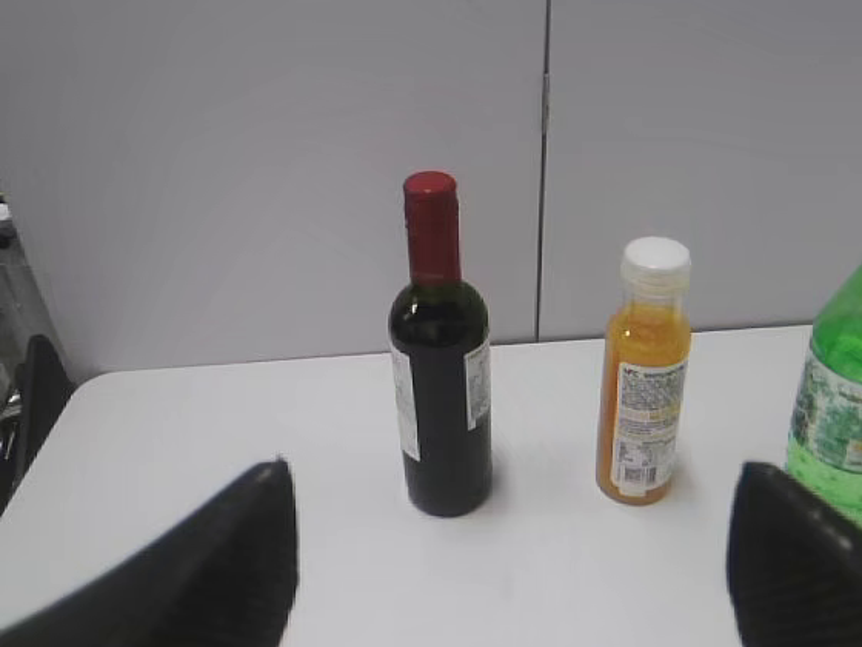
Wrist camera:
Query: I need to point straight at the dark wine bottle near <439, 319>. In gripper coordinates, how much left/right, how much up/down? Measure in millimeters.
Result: Left 35 mm, then down 71 mm.
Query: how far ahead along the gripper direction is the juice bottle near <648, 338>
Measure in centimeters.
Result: Approx. 29.2 cm.
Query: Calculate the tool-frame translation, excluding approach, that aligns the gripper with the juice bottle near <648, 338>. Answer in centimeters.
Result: Right 8.1 cm, then down 8.7 cm.
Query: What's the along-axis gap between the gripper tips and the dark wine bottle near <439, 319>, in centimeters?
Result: Approx. 27.9 cm.
